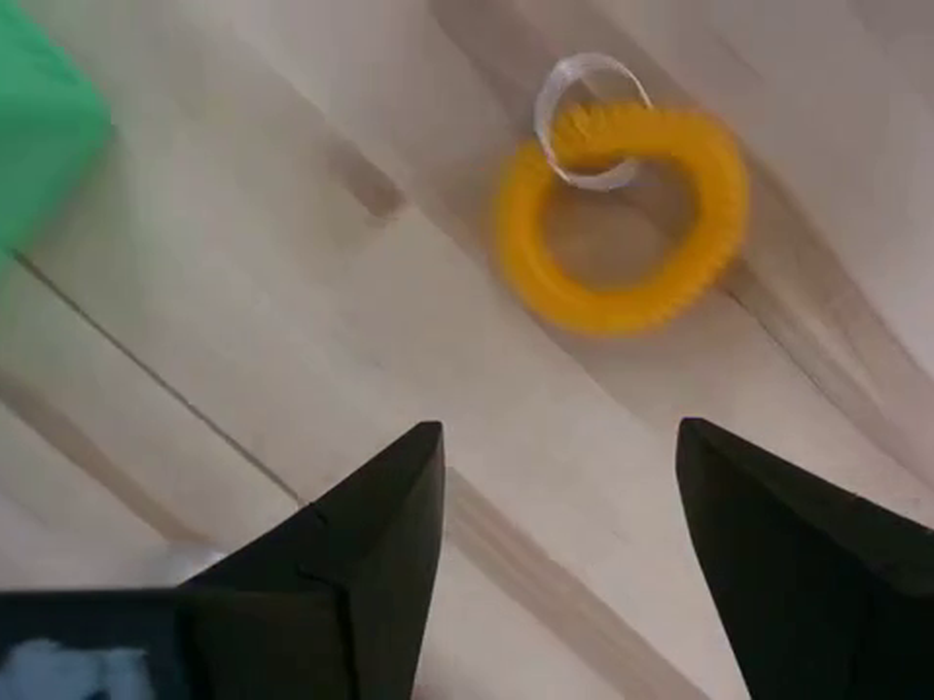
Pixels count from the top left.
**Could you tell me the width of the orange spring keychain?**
Approximately 0.049 m.

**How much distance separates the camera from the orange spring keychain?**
Approximately 0.126 m.

